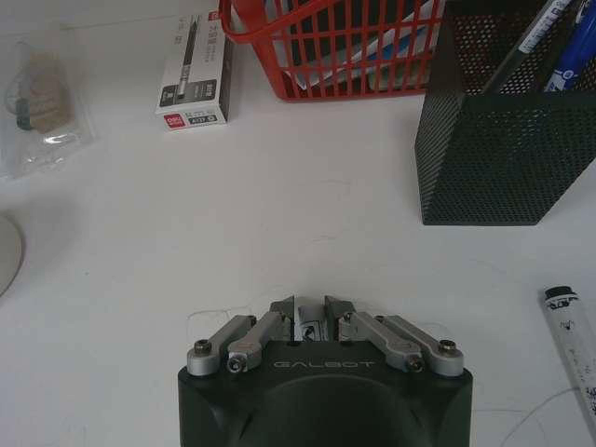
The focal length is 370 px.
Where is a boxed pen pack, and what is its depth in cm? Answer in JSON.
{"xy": [196, 74], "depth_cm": 31.9}
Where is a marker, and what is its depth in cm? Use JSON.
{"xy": [577, 340], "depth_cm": 18.6}
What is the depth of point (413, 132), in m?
0.284
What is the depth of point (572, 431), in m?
0.180
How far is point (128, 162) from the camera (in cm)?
31.1
